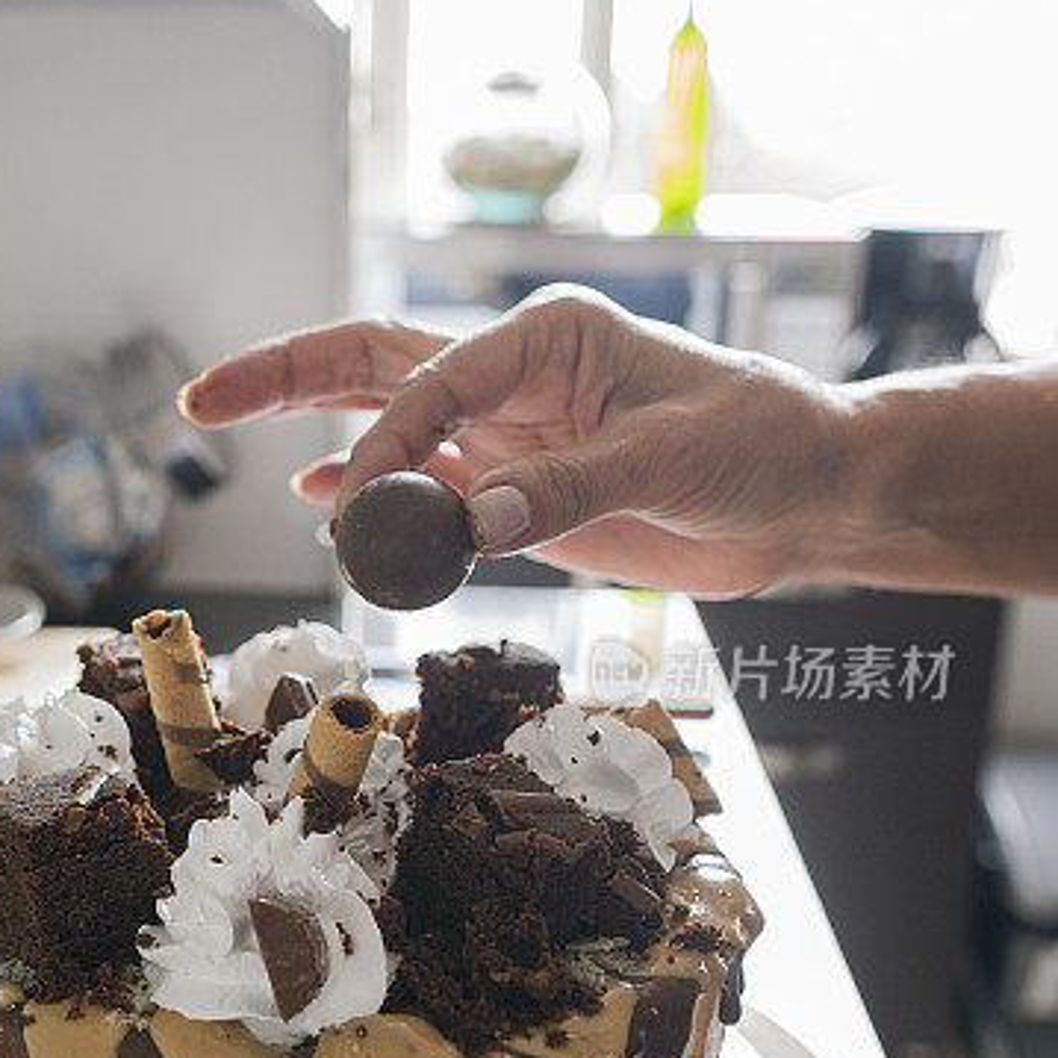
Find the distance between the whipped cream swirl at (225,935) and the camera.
18.3 in.
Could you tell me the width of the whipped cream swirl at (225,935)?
2.3 in.
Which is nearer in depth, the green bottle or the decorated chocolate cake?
The decorated chocolate cake.
